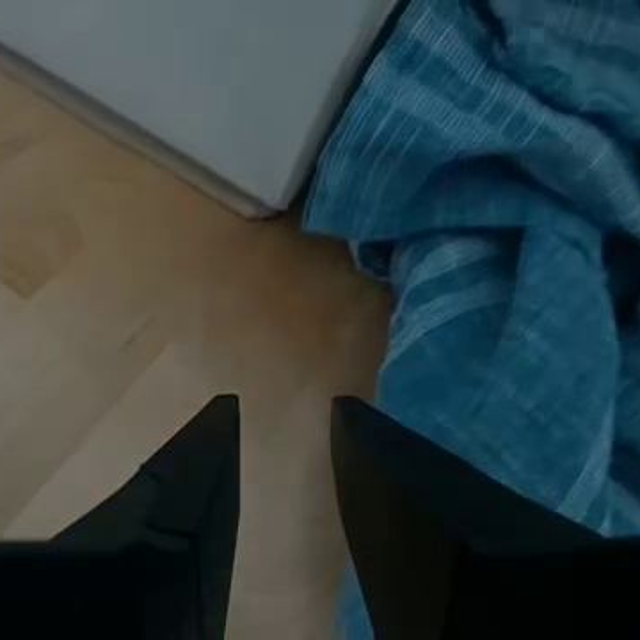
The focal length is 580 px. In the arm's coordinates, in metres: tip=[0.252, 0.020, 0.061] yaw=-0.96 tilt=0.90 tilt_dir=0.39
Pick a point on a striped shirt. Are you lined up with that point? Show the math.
Striped shirt: pixel (553, 267)
Where the gripper would land if it went straight down: (213, 501)
Gap right in the picture ≈ 0.078 m
Gap up in the picture ≈ 0.053 m
Picture right, in the arm's axes = (cos(yaw), sin(yaw)) = (cos(-0.96), sin(-0.96)) = (0.574, -0.819)
Picture up, in the arm's axes = (-sin(yaw), cos(yaw)) = (0.819, 0.574)
Move = gap right × picture right + gap up × picture up = 0.078 × (0.574, -0.819) + 0.053 × (0.819, 0.574) = (0.088, -0.033) m
Target = tip + move = (0.252, 0.020) + (0.088, -0.033) = (0.340, -0.013) m
Distance to move = √(0.088² + (-0.033)²) = 0.094 m
Lined up (within 0.02 m)? 0.094 ≥ 0.02, so no
